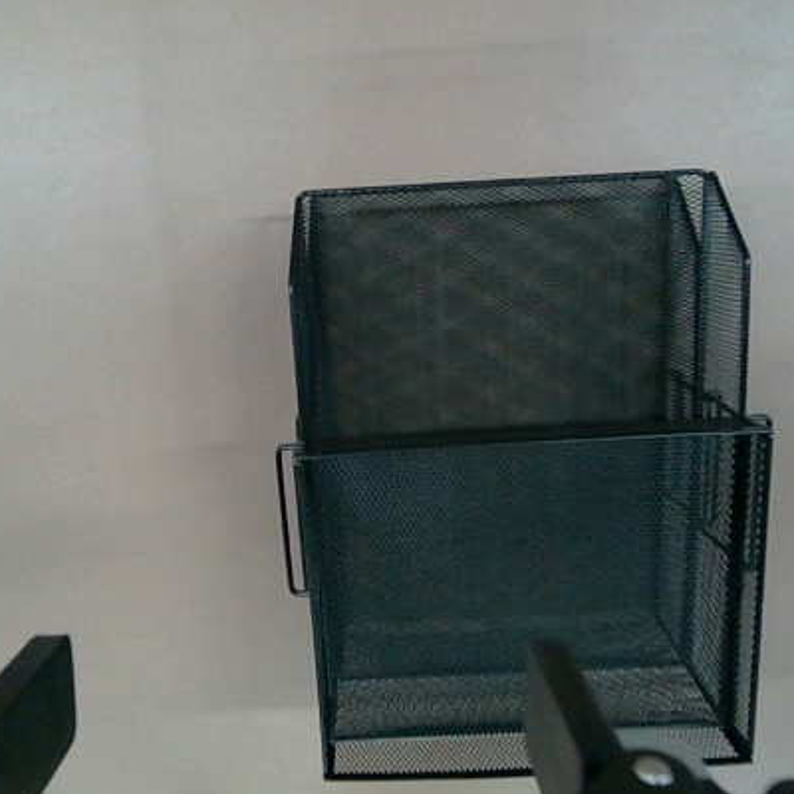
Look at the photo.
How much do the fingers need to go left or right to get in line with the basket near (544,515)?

Maybe 5.9 inches right.

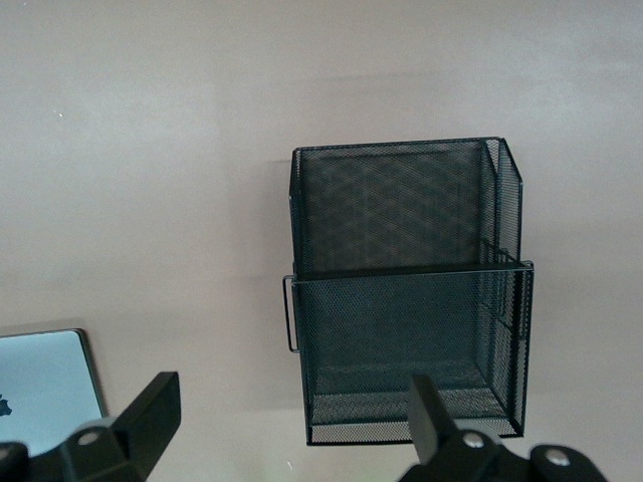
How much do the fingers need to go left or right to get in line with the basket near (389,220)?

Maybe 4.1 inches right.

